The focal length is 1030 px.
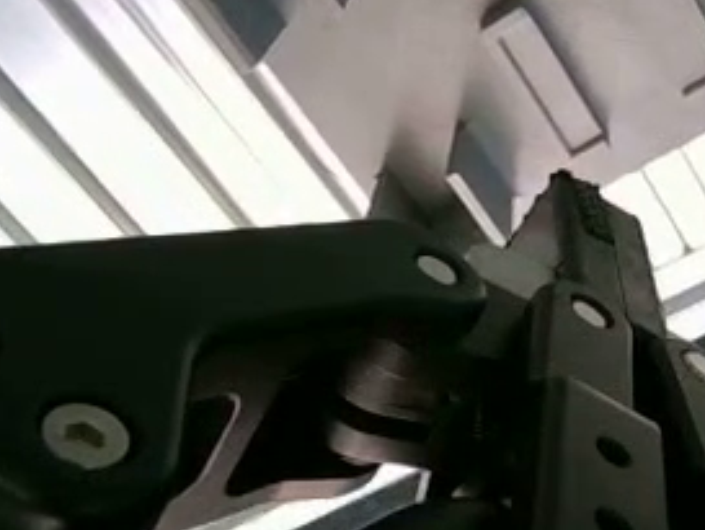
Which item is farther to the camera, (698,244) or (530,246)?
(698,244)

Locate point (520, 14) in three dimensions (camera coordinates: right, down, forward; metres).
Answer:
(0.054, -0.080, 0.328)

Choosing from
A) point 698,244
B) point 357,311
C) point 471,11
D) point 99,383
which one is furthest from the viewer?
point 698,244

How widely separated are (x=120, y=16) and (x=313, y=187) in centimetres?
8.9

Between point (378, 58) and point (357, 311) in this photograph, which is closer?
point (357, 311)

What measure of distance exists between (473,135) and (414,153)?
0.023 meters

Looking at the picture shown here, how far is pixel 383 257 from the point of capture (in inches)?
4.48

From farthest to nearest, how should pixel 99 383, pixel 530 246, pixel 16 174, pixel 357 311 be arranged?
pixel 16 174
pixel 530 246
pixel 357 311
pixel 99 383

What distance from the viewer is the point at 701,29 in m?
0.319

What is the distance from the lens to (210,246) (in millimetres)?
105

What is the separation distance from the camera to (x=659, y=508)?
0.287 ft

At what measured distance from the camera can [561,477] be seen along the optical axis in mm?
86

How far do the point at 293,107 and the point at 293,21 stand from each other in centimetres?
3.5

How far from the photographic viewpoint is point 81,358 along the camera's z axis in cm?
8.7

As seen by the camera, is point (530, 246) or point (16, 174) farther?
point (16, 174)

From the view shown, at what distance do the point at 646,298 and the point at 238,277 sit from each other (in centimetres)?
5.7

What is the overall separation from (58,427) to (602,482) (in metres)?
0.045

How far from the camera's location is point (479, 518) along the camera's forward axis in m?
0.088

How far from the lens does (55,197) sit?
41.3 centimetres

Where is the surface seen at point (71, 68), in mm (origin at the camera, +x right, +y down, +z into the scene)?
(-98, -69, 385)

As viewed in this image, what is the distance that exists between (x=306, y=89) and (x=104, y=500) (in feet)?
0.983

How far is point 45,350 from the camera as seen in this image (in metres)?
0.087

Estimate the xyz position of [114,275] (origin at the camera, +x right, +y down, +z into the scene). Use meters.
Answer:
(-0.021, 0.001, 0.097)
